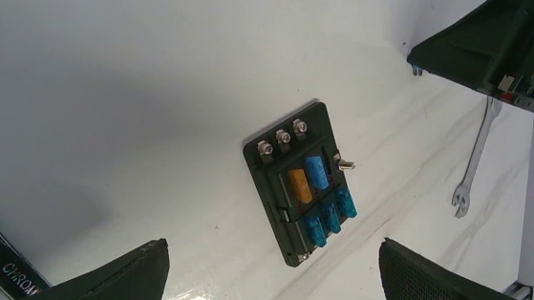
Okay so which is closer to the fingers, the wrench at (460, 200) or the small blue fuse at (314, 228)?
The small blue fuse
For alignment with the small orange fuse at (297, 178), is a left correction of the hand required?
No
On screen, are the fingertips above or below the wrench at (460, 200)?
Below
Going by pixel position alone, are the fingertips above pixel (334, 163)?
No
